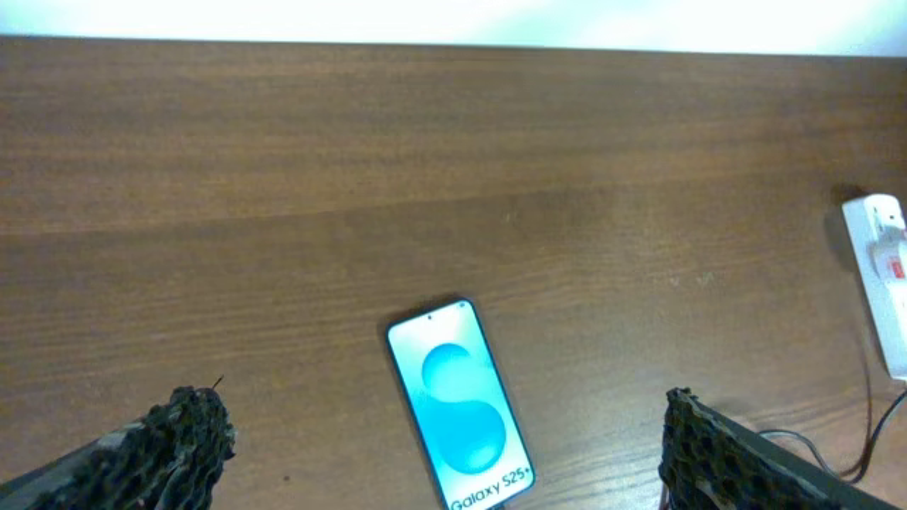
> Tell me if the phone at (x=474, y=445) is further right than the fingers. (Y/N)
Y
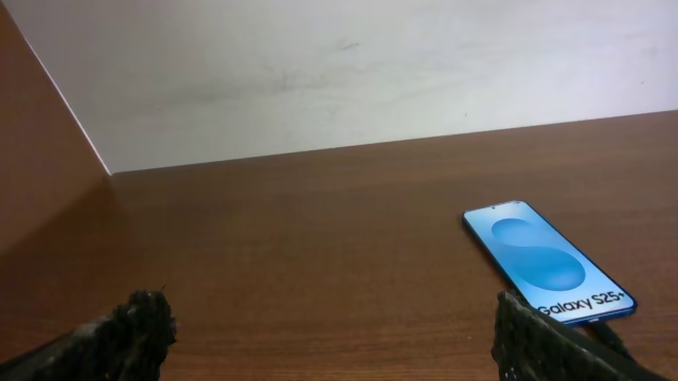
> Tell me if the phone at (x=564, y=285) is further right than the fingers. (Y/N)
Y
